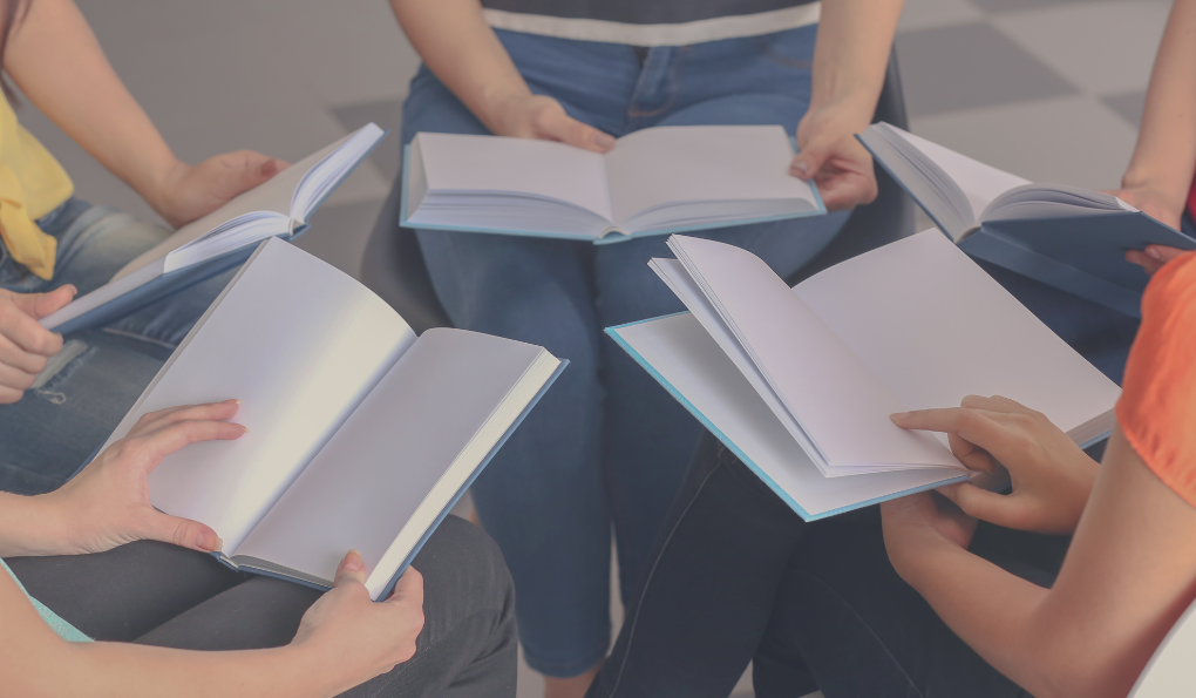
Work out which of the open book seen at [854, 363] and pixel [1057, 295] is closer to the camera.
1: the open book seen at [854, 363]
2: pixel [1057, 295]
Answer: 1
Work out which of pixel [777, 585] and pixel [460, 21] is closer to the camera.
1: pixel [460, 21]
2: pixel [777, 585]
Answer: 2
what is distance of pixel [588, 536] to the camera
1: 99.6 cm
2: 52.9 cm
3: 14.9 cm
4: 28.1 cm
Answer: 1
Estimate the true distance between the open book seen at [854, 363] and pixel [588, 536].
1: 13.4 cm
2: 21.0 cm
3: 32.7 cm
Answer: 3
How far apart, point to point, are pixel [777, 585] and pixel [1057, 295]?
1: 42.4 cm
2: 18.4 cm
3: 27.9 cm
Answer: 3
